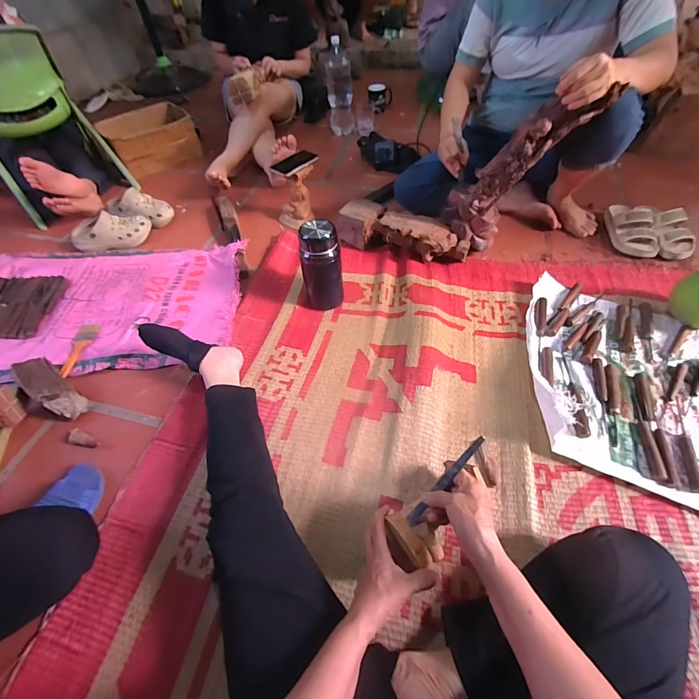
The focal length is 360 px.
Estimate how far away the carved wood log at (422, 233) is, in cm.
103.4
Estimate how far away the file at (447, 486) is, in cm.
51.8
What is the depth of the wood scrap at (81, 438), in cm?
73.3
